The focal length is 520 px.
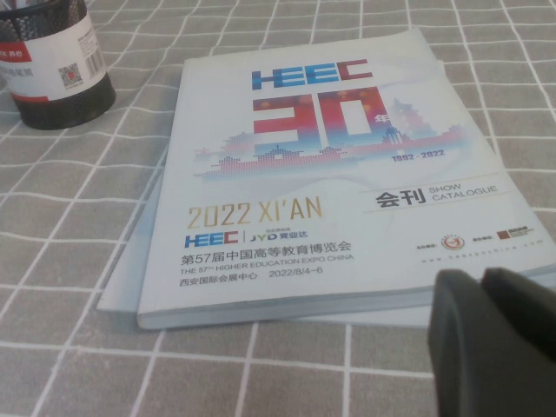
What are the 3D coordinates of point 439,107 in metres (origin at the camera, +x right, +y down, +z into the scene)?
(0.122, -0.078, 0.383)

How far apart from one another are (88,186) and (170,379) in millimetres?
179

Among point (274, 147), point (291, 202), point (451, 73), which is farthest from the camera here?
point (451, 73)

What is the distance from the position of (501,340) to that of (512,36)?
0.506 metres

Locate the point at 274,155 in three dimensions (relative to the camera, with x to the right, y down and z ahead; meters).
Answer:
(0.002, -0.040, 0.358)

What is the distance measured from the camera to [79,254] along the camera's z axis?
32.8cm

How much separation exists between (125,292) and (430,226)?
17.5cm

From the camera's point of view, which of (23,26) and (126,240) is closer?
(126,240)

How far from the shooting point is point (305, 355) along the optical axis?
259 millimetres

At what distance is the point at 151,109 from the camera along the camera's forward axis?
0.453 metres

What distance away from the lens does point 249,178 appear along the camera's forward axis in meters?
0.342

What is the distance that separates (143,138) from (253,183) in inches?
5.12

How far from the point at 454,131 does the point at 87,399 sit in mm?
277

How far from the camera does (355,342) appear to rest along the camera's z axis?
26.1 cm

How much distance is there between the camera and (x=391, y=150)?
0.348 m

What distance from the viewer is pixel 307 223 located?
0.304 meters

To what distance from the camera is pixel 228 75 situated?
454mm

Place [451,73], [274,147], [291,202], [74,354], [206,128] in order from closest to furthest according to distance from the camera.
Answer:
[74,354] → [291,202] → [274,147] → [206,128] → [451,73]

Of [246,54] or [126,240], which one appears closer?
[126,240]

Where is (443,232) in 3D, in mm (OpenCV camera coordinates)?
(94, 10, 288)

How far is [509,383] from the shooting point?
0.228 ft

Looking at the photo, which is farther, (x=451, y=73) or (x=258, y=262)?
(x=451, y=73)

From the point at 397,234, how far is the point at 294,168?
8.8 cm
